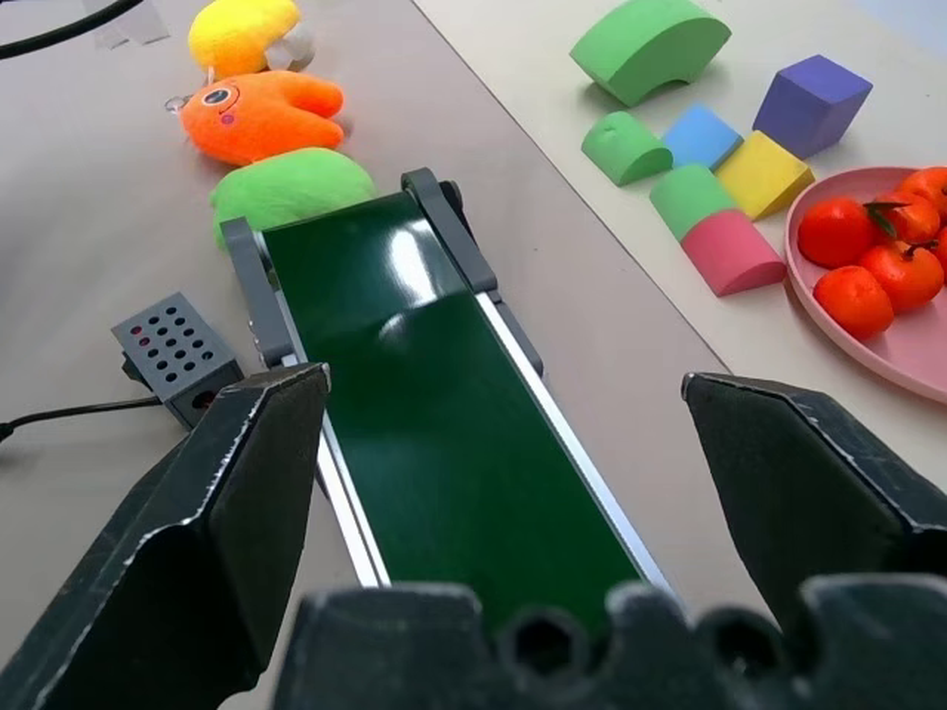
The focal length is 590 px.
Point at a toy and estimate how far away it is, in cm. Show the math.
Pixel: (244, 119)
Edge pixels: (186, 131), (342, 100)
Size in the image = √((342 - 186)² + (131 - 100)²) = 159 px
Real size ≈ 10.8 cm
Depth = focal length · real size / size in the image = 590 · 10.8 / 159 = 40.1 cm
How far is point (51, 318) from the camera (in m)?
0.336
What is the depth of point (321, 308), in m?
0.261
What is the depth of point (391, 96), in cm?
46.6
